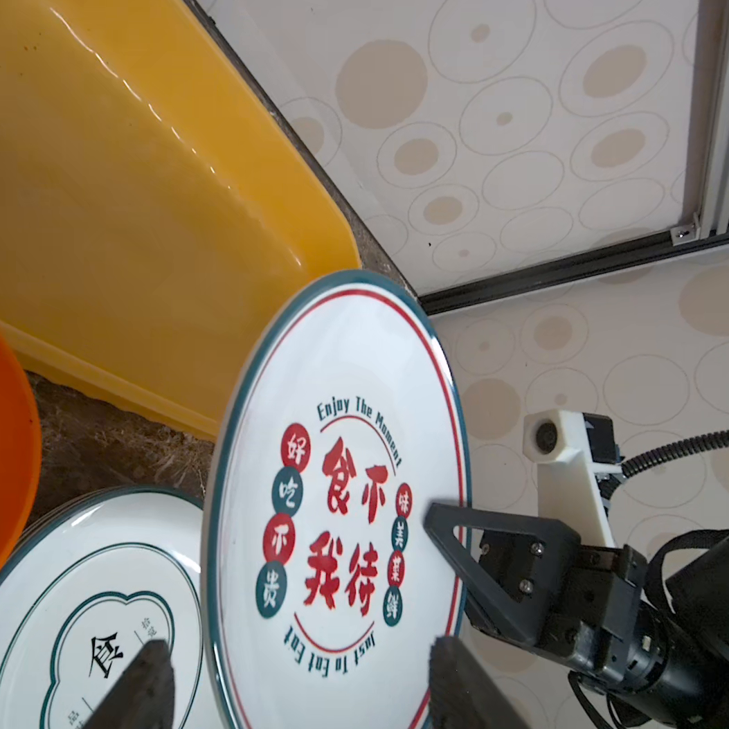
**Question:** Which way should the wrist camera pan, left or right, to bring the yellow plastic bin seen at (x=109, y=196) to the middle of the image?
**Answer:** Left

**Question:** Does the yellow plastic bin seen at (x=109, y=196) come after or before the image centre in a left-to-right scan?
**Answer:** Before

